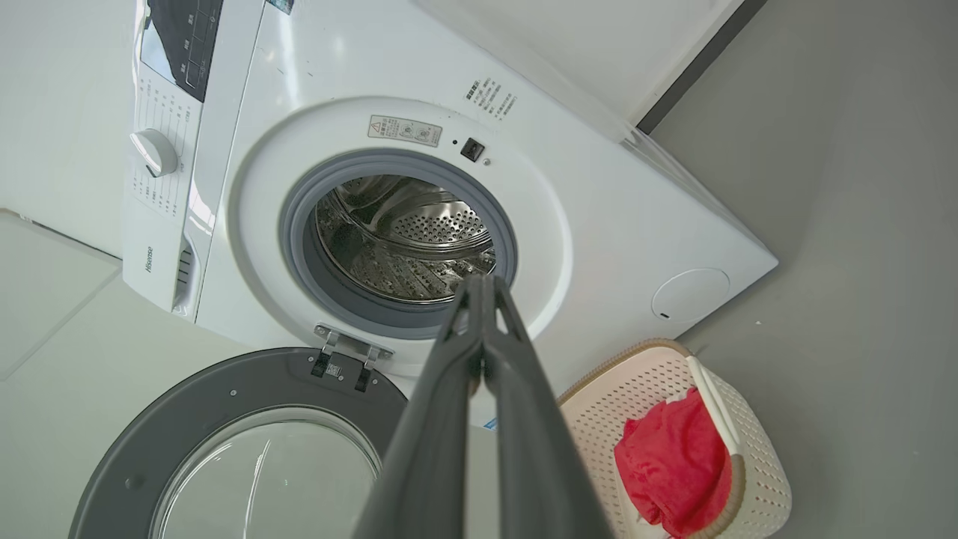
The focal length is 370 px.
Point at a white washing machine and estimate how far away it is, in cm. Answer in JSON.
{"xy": [364, 169], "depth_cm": 46.2}
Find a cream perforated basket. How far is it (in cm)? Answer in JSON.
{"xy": [656, 369], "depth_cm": 55.1}
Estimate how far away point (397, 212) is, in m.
0.94
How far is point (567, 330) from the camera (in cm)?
61.0
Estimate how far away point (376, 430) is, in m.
0.60
